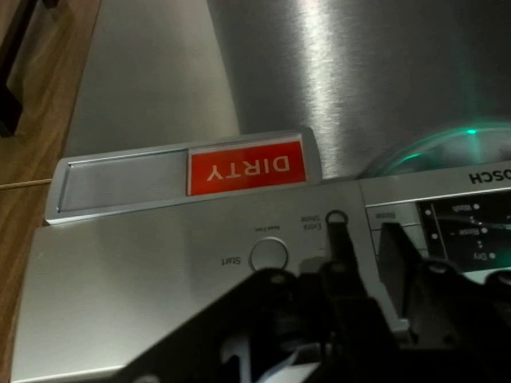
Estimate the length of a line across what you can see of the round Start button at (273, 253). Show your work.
Actual span ≈ 2.2 cm
Opposite edges: (249, 255), (288, 252)
Apparent span = sqrt((288 - 249)^2 + (255 - 252)^2) = 39 px
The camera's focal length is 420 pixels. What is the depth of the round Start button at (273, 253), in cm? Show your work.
Distance from the camera = focal length * actual span / apparent span = 420 * 2.2 / 39 = 23.7 cm
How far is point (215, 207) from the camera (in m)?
0.256
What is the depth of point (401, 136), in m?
0.289
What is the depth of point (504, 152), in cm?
27.5
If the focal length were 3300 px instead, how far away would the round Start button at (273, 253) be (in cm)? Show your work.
Distance from the camera = focal length * actual span / apparent span = 3300 * 2.2 / 39 = 186.2 cm
